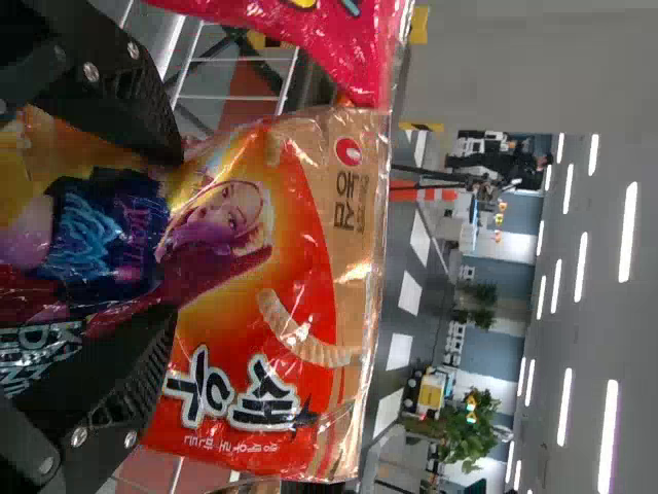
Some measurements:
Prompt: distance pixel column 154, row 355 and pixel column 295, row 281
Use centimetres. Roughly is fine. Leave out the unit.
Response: 6

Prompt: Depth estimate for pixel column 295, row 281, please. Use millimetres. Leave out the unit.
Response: 162

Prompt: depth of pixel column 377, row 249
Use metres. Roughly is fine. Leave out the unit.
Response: 0.19

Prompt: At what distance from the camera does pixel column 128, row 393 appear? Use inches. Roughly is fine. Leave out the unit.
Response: 4

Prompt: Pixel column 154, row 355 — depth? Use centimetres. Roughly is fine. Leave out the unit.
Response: 13

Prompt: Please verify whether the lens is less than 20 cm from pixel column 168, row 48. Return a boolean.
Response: False

